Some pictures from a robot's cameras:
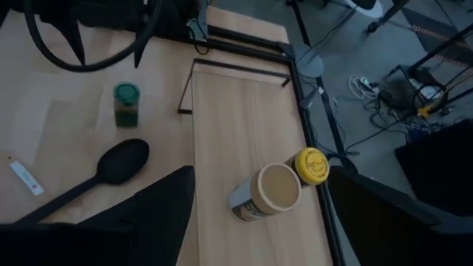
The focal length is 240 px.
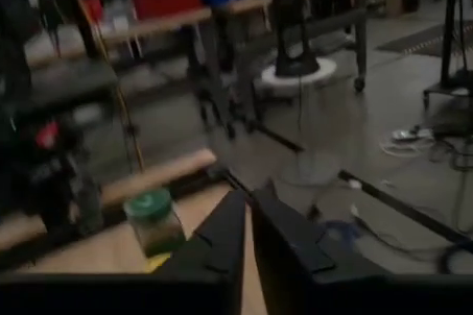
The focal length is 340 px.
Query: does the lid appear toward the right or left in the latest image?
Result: left
